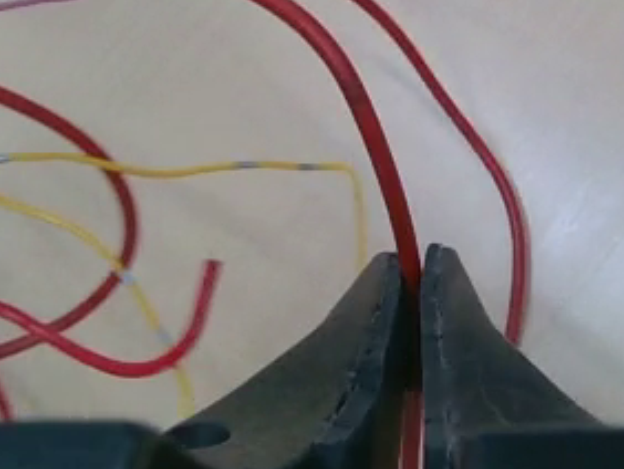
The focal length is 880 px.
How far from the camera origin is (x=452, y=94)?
0.238 m

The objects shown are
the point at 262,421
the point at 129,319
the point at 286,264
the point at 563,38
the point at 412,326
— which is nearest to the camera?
the point at 262,421

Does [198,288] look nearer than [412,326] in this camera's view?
No

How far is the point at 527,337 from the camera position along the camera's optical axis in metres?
0.210

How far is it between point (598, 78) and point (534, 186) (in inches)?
1.32

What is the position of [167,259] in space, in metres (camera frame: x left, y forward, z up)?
(0.042, 0.268, -0.007)

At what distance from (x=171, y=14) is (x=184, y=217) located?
7.4 centimetres

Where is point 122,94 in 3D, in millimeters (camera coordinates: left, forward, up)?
(61, 296, 47)

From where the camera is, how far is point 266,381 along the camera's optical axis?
0.094 meters

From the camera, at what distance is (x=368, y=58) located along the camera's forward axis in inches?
10.01

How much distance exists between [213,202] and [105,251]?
3.7 centimetres

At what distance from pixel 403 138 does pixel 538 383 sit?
0.521 ft

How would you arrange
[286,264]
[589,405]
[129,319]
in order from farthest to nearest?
[129,319] → [286,264] → [589,405]

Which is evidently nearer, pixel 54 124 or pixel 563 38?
pixel 563 38

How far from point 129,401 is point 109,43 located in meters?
0.122

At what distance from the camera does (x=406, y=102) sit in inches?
9.61

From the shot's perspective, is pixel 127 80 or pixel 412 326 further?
pixel 127 80

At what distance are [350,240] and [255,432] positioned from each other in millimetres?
164

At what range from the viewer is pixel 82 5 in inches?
12.49

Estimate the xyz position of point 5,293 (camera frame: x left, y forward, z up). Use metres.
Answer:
(0.095, 0.294, -0.018)

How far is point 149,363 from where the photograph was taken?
258 mm

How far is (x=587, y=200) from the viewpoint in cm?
21.2

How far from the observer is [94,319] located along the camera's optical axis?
27.5 centimetres
